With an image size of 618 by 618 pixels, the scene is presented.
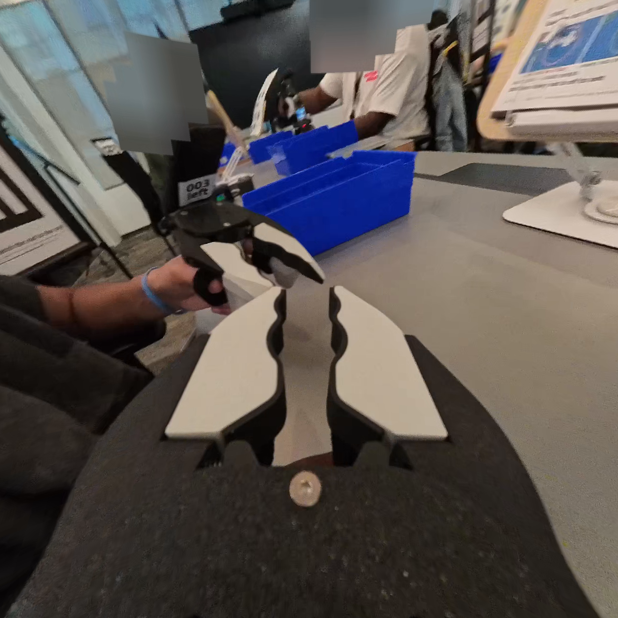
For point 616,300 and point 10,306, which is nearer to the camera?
point 616,300

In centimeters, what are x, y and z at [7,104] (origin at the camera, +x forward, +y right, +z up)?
(319.5, -371.5, 251.7)

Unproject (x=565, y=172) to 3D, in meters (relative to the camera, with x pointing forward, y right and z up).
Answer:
(0.458, 0.452, 0.241)

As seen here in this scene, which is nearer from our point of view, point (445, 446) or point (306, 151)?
point (445, 446)

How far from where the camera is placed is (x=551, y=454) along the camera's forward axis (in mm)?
166

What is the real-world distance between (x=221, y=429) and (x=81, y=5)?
5.73 metres

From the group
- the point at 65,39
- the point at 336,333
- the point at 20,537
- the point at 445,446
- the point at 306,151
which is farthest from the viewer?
the point at 65,39

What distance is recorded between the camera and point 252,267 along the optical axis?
22.0 cm

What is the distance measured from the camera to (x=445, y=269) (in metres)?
0.34

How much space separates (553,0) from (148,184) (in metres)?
2.56

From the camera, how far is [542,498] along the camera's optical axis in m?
0.15

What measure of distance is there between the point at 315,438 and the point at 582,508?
16.2cm

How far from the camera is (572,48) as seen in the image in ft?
0.88

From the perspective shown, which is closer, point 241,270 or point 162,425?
point 162,425

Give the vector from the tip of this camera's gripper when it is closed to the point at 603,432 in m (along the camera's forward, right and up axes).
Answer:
(0.024, 0.190, -0.089)

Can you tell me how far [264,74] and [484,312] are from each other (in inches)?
162.90

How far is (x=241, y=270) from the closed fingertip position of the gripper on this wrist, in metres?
0.09

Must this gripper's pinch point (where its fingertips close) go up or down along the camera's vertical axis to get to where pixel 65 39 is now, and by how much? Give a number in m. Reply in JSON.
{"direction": "up", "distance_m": 3.473}

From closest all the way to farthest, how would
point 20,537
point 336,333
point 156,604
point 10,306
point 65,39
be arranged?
point 156,604
point 336,333
point 20,537
point 10,306
point 65,39

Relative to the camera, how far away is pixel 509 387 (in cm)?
20.4

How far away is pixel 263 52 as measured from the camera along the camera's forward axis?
10.037 ft

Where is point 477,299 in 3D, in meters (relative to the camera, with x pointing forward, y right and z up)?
(0.285, 0.186, 0.010)

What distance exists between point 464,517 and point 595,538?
17.0cm

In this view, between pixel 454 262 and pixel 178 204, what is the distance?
33.9cm

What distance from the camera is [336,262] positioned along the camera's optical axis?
0.44 m

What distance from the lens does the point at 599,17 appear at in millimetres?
251

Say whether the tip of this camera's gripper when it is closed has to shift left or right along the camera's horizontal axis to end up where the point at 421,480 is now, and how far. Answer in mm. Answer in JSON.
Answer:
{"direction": "right", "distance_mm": 22}
